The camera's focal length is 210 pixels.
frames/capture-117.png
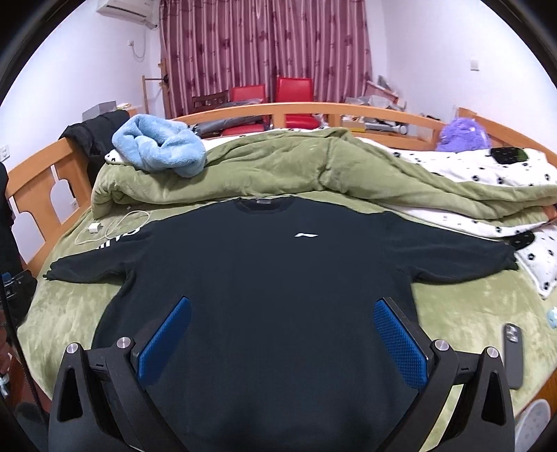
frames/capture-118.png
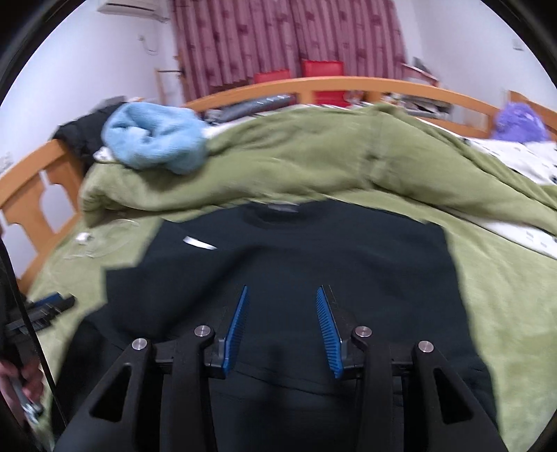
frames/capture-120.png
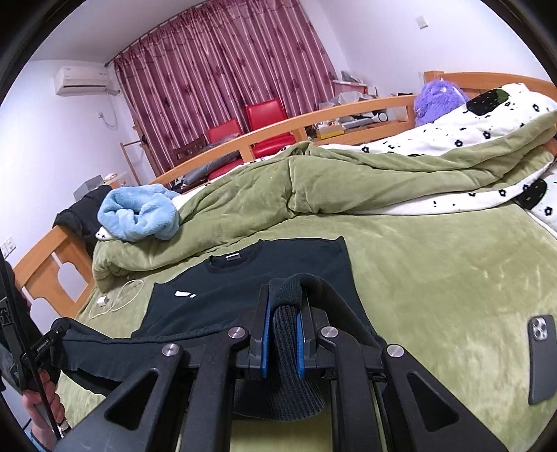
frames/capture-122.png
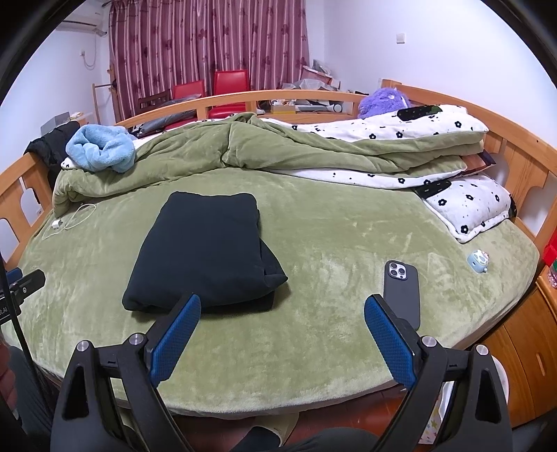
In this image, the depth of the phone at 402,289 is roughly 0.344 m.
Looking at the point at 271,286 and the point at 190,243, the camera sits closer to the point at 271,286.
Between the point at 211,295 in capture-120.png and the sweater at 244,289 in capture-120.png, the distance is 0.070 m.
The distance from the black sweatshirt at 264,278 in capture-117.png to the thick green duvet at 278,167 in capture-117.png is 0.407 m.
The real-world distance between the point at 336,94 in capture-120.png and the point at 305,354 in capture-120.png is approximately 2.518 m.
